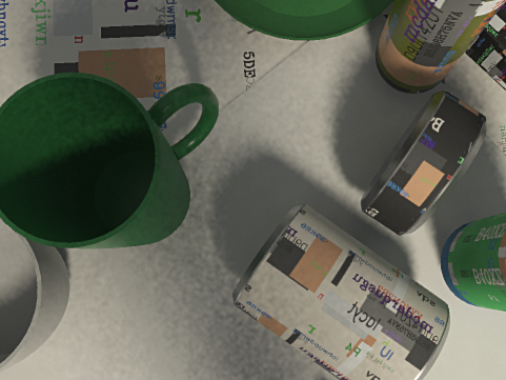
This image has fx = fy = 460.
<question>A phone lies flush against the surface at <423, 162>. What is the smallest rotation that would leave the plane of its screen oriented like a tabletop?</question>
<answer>18 degrees.</answer>
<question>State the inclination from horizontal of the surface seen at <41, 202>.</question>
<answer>86 degrees.</answer>
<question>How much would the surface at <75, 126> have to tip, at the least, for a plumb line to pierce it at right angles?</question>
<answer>86 degrees.</answer>
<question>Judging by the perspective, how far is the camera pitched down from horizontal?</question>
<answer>79 degrees.</answer>
